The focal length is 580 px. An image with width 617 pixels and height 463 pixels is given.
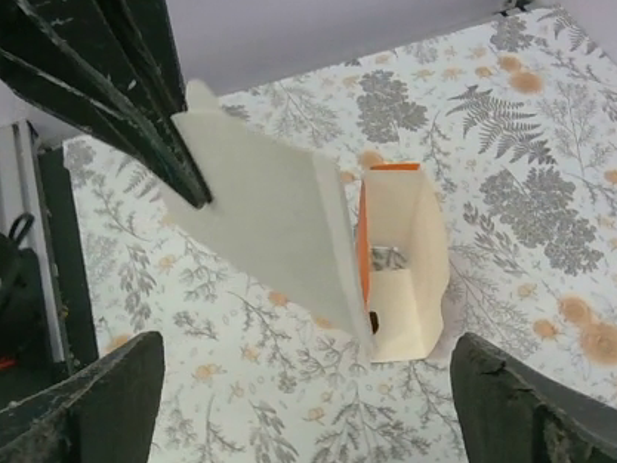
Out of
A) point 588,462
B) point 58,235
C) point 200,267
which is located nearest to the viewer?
point 588,462

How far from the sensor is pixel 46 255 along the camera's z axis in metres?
0.64

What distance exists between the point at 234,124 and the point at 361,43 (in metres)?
0.76

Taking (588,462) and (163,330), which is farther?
(163,330)

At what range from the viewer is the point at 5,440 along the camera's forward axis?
8.1cm

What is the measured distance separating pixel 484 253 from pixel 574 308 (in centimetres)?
10.4

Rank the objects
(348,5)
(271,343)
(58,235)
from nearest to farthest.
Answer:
(271,343) < (58,235) < (348,5)

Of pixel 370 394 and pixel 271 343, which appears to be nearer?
pixel 370 394

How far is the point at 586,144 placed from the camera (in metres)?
0.69

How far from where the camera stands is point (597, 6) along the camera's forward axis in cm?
77.1

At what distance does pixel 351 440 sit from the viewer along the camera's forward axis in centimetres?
50.5

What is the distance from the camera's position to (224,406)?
531 millimetres

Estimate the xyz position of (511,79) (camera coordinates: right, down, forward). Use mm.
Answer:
(262, -196, 761)

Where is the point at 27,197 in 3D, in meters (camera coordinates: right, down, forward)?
(-0.335, -0.040, 0.696)

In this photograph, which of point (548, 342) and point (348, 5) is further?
point (348, 5)

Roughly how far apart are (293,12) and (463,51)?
0.768ft

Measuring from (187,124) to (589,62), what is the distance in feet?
2.42

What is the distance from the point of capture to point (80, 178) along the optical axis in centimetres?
70.8

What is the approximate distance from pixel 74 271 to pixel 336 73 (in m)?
0.42

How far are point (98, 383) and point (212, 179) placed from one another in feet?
0.34

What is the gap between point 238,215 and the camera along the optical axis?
0.20 metres

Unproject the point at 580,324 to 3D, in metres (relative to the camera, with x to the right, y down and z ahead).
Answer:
(0.266, 0.091, 0.556)

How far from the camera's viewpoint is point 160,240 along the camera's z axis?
647mm
